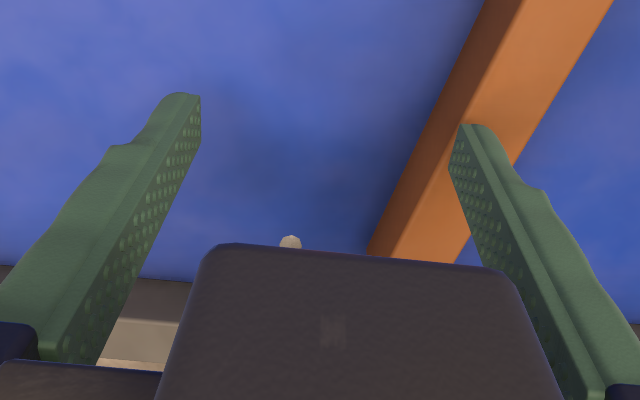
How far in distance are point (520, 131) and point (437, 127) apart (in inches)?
1.25

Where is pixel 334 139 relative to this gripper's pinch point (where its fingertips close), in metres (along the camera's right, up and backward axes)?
(0.003, 0.004, -0.054)

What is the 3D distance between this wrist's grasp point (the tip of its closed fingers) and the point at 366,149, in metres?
0.06

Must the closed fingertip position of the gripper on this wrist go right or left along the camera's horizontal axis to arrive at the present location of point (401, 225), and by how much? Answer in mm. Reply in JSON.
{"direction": "right", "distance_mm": 30}

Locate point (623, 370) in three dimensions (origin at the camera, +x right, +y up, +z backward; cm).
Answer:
(4.9, -2.7, -8.4)

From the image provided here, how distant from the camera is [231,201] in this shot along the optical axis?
0.24m

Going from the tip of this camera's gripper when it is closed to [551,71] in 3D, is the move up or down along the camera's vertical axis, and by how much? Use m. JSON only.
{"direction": "up", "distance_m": 0.020}

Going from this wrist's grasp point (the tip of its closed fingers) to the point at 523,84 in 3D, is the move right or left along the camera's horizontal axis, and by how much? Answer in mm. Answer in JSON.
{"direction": "right", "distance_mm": 64}

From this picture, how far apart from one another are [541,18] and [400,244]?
0.310 ft

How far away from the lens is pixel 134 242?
0.11 meters

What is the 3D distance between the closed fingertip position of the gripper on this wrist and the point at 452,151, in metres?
0.04

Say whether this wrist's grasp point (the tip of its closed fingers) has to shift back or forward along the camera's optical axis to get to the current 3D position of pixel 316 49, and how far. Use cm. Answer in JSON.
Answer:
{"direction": "forward", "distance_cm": 3.3}

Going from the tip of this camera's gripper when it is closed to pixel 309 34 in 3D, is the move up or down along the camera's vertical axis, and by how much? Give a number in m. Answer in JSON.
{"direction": "up", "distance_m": 0.041}

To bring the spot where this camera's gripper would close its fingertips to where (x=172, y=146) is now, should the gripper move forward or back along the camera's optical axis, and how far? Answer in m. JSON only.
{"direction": "back", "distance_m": 0.034}

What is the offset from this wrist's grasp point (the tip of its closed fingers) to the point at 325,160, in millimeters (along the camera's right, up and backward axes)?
(0, -4, -59)

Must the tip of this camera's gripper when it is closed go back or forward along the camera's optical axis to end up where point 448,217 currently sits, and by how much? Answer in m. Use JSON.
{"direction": "forward", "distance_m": 0.032}

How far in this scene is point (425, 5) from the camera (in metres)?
0.19

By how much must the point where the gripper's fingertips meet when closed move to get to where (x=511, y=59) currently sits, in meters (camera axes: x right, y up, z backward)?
(0.058, 0.023, 0.002)

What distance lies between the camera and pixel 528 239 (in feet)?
0.37
